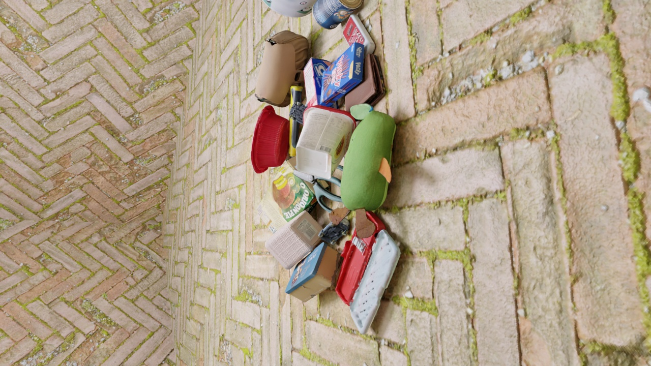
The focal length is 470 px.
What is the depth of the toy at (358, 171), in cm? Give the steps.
Edge pixels: (382, 112), (358, 237)
Physical size ≈ 24.2 cm
Size in the image = √((382 − 358)² + (237 − 112)²) = 127 px
Distance from the camera = focal length × physical size ÷ size in the image = 470 × 24.2 ÷ 127 = 89.6 cm
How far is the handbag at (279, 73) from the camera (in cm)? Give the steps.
Edge pixels: (291, 31), (272, 105)
Physical size ≈ 20.7 cm
Size in the image = √((291 − 272)² + (105 − 31)²) = 76 px
Distance from the camera = focal length × physical size ÷ size in the image = 470 × 20.7 ÷ 76 = 128.0 cm
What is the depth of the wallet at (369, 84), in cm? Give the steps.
Edge pixels: (376, 56), (347, 111)
Physical size ≈ 13.1 cm
Size in the image = √((376 − 347)² + (111 − 56)²) = 62 px
Distance from the camera = focal length × physical size ÷ size in the image = 470 × 13.1 ÷ 62 = 99.3 cm
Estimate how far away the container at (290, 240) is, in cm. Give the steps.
Edge pixels: (275, 258), (316, 221)
Physical size ≈ 13.3 cm
Size in the image = √((316 − 275)² + (258 − 221)²) = 55 px
Distance from the camera = focal length × physical size ÷ size in the image = 470 × 13.3 ÷ 55 = 113.7 cm
